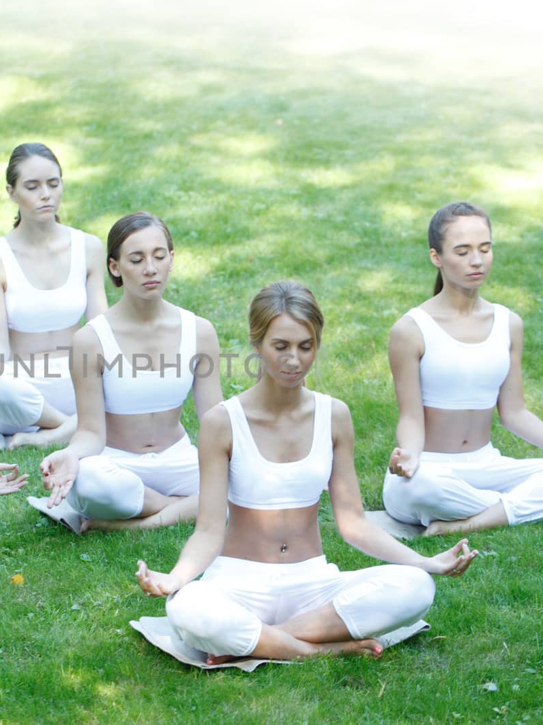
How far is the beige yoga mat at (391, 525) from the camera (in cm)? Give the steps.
Edges: (365, 513), (420, 536)
Actual size: about 33.6 cm
Apparent size = sqrt((420 - 365)^2 + (536 - 513)^2) = 60 px
Focal length: about 1080 px
Depth = focal length * actual size / apparent size = 1080 * 33.6 / 60 = 604.8 cm
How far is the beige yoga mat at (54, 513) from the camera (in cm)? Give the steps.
Edges: (27, 497), (82, 530)
Actual size: about 35.5 cm
Apparent size = sqrt((82 - 27)^2 + (530 - 497)^2) = 64 px
Depth = focal length * actual size / apparent size = 1080 * 35.5 / 64 = 599.1 cm
